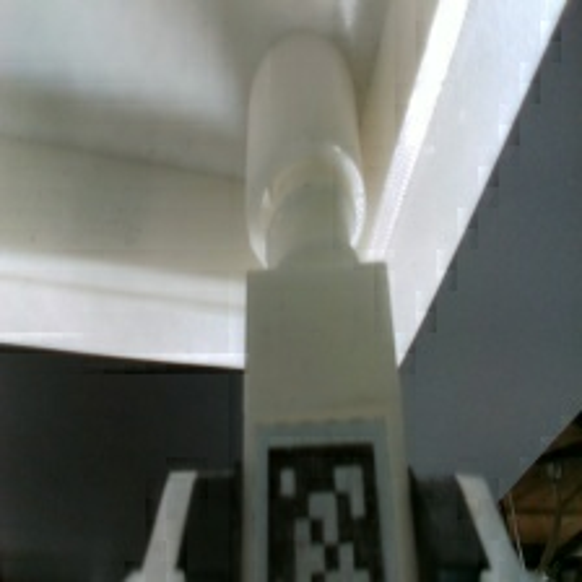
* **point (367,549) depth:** 7 cm
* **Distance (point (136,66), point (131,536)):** 24 cm
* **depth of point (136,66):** 12 cm
